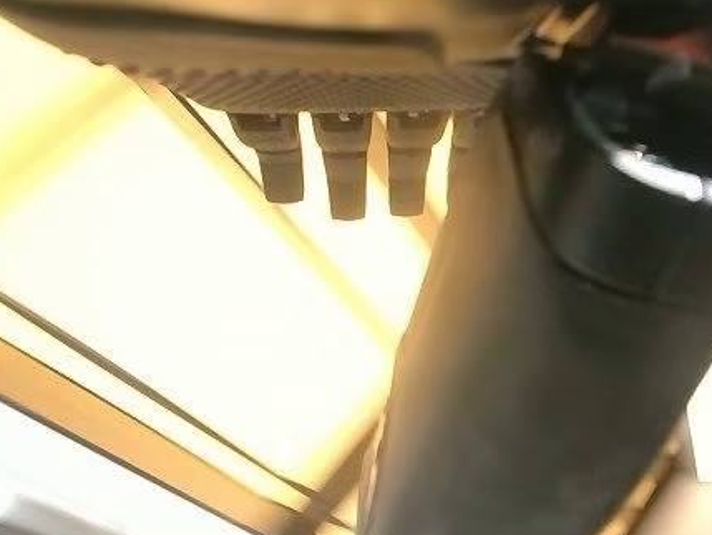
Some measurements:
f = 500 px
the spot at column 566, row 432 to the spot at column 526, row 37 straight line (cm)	4.7
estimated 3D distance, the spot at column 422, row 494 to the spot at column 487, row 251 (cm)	4.3
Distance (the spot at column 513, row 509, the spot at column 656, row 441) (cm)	2.2
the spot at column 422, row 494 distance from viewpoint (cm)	7.9
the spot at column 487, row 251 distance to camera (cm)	5.8
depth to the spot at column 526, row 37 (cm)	5.4
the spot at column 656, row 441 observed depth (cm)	6.0
